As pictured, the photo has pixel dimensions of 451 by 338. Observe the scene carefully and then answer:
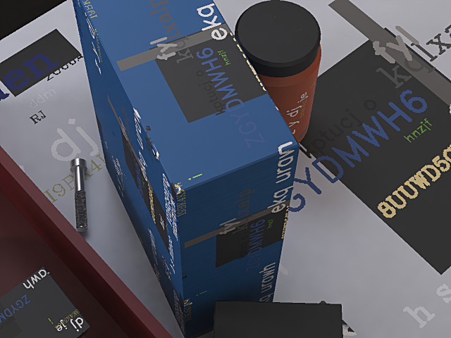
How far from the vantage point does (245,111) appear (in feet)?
1.341

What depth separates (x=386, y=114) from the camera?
0.656 meters

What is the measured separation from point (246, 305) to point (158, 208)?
9.6cm

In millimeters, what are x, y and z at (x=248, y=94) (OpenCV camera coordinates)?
(11, -36, 414)

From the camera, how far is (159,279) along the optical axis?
573 millimetres

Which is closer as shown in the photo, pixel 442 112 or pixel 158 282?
pixel 158 282

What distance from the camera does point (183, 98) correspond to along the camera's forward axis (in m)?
0.412

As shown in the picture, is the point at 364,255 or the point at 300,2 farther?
the point at 300,2

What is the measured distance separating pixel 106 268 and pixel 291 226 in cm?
15.5

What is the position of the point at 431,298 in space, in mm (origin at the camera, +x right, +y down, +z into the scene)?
(140, 88, 580)

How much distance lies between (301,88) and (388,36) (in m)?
0.162

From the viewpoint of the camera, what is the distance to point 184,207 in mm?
400

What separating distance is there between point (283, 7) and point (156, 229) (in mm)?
178

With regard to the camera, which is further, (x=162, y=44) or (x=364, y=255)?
(x=364, y=255)

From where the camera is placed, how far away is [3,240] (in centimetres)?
59.3

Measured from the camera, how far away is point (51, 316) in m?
0.484

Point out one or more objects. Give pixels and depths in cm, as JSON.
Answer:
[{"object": "bolt", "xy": [79, 192], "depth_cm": 60.6}]

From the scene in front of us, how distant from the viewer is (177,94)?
0.413 metres
